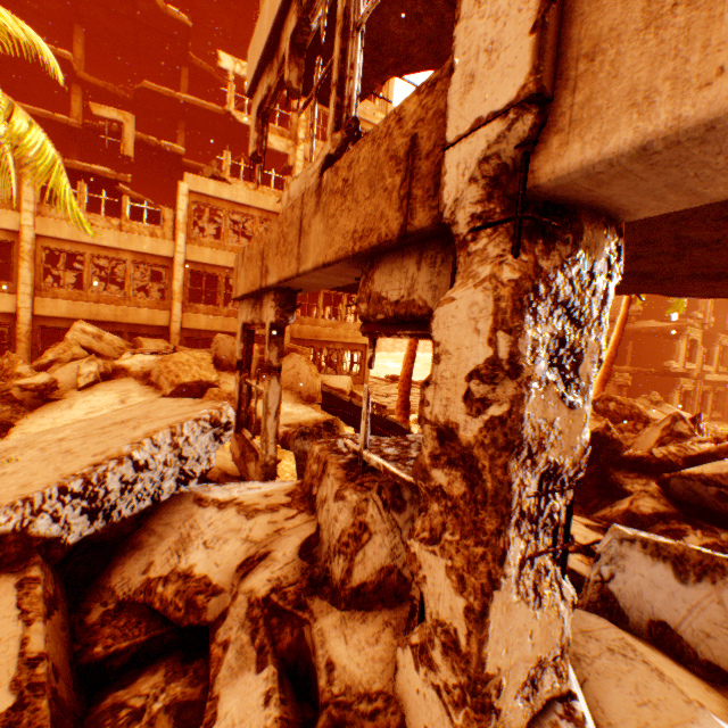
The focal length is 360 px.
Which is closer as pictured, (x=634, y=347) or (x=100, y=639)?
(x=100, y=639)

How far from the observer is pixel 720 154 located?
2.72 feet

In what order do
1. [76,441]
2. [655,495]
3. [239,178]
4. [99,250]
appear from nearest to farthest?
[76,441], [655,495], [99,250], [239,178]

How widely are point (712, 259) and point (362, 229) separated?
2543mm

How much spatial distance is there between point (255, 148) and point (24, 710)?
230 inches

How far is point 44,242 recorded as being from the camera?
45.3 feet

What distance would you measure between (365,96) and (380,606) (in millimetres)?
6498

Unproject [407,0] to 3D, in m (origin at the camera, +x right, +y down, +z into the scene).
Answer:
(0.48, -4.01, 4.02)

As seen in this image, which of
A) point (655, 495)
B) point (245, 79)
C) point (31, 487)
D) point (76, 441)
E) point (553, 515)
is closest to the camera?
point (553, 515)

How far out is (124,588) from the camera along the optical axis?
254 cm

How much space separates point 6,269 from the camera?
18.9 m

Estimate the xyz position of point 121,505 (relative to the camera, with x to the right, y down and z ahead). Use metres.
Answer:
(-1.85, 1.08, 2.77)

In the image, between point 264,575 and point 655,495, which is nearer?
point 264,575

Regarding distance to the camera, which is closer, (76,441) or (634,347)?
(76,441)

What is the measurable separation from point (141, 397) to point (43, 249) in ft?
28.9

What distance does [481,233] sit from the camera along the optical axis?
48.4 inches

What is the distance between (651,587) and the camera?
8.14ft

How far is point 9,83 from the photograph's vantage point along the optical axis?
64.3ft

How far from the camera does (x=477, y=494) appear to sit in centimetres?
115

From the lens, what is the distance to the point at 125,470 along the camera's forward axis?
106 inches

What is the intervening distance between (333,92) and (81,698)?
415 cm

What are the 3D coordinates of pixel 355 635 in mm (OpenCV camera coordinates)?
(-41, 1301, 1745)

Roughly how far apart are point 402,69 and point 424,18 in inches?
29.9
